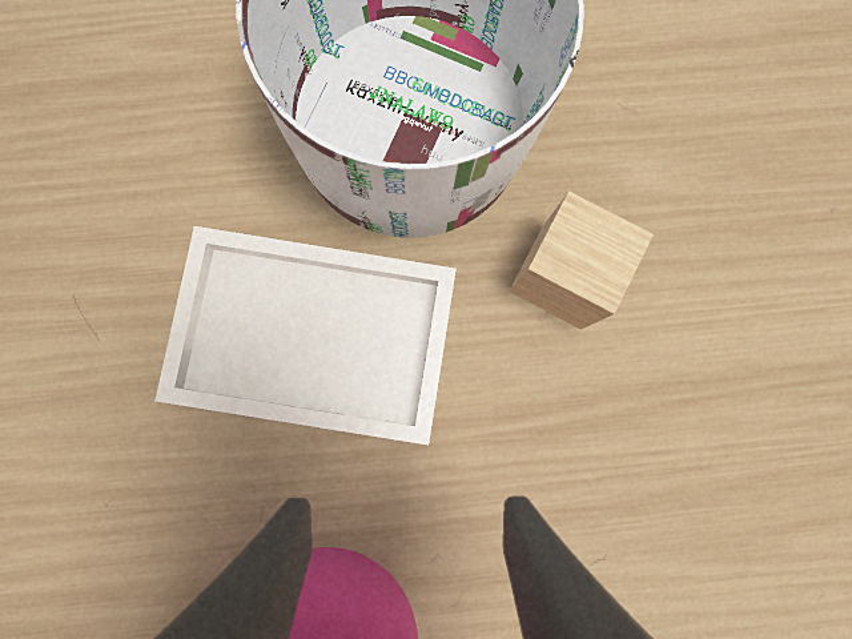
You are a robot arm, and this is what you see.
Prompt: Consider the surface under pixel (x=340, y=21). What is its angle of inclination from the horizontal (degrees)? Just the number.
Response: 86

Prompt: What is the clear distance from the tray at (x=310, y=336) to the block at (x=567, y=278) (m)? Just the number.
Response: 0.025

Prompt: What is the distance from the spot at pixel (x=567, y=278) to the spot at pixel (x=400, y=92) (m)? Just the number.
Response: 0.115

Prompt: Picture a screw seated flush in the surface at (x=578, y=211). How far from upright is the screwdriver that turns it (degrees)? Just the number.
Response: 0

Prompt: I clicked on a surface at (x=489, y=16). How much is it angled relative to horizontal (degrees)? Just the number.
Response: 87

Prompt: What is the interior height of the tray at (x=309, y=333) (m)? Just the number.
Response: 0.010

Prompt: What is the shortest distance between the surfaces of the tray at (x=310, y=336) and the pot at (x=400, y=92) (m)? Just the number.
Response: 0.012

